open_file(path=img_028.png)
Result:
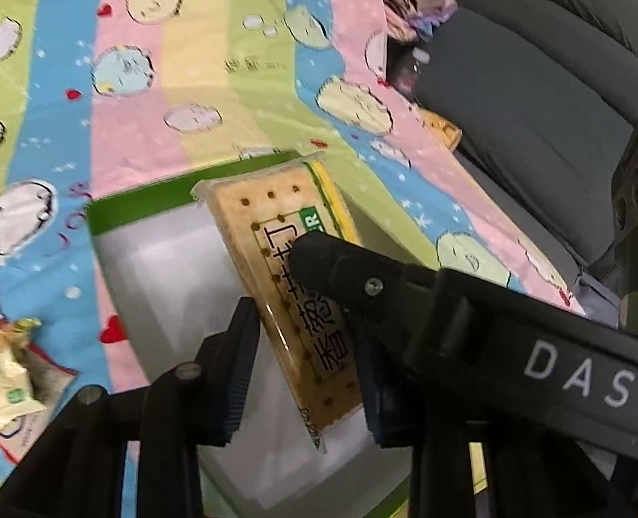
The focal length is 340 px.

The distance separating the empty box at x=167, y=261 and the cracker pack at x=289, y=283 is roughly 19.5 centimeters.
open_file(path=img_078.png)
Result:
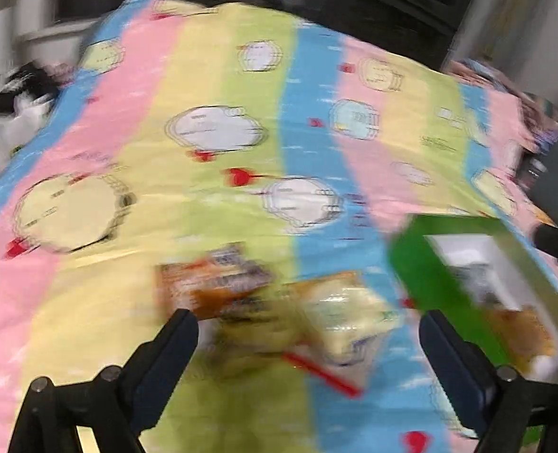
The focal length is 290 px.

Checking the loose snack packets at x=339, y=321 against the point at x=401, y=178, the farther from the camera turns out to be the point at x=401, y=178.
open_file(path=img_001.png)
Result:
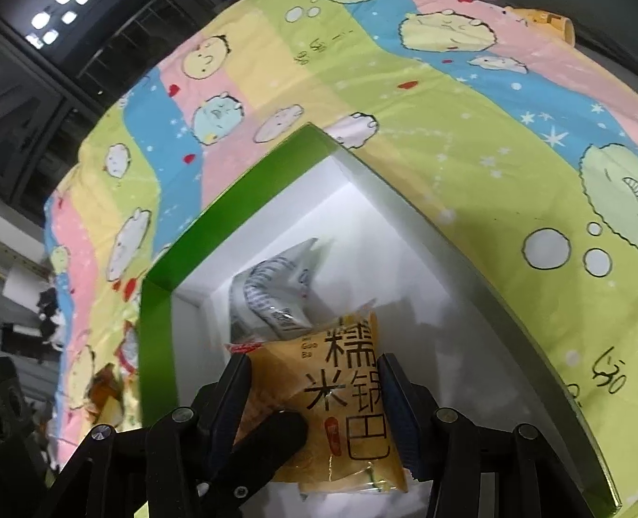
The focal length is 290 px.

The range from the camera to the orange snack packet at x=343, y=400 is 9.6 centimeters.
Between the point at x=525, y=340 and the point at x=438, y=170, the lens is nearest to the point at x=525, y=340.
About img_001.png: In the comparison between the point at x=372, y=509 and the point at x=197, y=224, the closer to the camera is the point at x=372, y=509.
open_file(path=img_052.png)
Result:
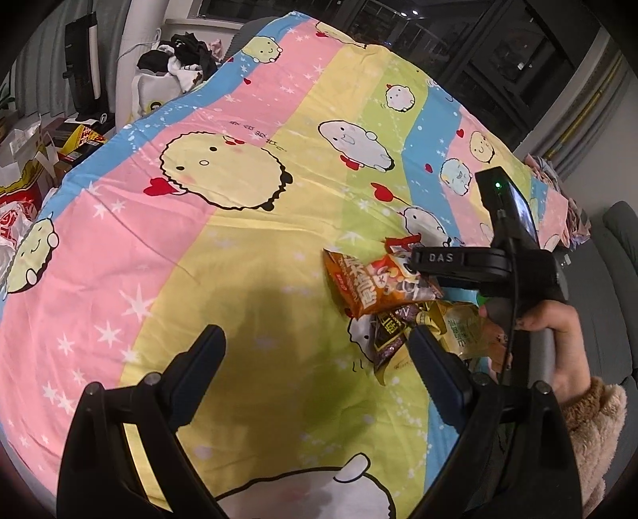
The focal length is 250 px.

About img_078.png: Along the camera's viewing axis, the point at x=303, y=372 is 21.1 centimeters out.
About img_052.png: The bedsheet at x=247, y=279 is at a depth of 18.1 centimeters.
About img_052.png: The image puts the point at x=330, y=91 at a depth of 42.3 centimeters.
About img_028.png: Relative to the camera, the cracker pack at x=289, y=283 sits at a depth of 11.3 centimeters.
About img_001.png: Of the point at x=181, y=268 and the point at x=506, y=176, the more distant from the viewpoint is the point at x=181, y=268.
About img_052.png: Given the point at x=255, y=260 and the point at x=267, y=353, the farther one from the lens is the point at x=255, y=260.
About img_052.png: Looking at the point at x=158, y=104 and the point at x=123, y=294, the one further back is the point at x=158, y=104.
